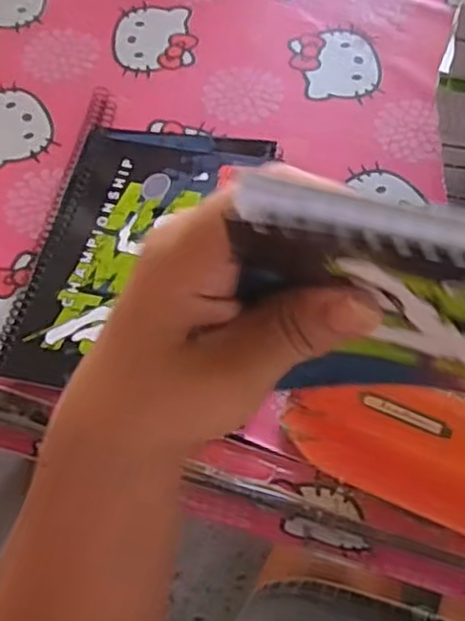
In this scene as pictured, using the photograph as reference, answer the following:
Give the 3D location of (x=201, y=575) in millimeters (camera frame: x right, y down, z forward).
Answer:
(-46, 465, 1228)

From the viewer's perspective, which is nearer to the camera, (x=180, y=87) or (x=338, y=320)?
(x=338, y=320)

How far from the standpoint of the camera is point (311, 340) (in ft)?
0.639

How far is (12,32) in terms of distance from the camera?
636mm

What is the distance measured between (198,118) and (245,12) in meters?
0.129

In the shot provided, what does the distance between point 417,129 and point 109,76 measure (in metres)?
0.263

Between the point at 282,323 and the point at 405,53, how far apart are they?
1.438ft

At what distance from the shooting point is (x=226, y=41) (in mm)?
588

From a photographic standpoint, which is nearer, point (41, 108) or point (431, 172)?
point (431, 172)

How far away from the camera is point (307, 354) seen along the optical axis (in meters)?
0.197

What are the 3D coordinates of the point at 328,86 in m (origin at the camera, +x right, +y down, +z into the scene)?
(0.081, -0.187, 0.547)

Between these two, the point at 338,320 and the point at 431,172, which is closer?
the point at 338,320

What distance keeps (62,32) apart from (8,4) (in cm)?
7.2

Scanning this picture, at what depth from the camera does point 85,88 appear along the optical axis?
0.578 m

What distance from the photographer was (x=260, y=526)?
0.481m

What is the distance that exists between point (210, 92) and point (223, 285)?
0.410 metres

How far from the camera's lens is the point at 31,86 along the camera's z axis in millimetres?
596

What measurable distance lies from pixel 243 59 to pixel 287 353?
0.442 meters

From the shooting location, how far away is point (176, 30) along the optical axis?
602mm

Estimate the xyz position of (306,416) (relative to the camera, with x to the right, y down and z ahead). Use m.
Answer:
(0.047, 0.065, 0.416)

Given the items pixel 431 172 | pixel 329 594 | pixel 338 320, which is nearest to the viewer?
pixel 338 320

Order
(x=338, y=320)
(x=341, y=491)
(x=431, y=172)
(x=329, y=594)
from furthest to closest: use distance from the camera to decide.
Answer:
1. (x=329, y=594)
2. (x=431, y=172)
3. (x=341, y=491)
4. (x=338, y=320)

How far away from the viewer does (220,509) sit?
0.477m
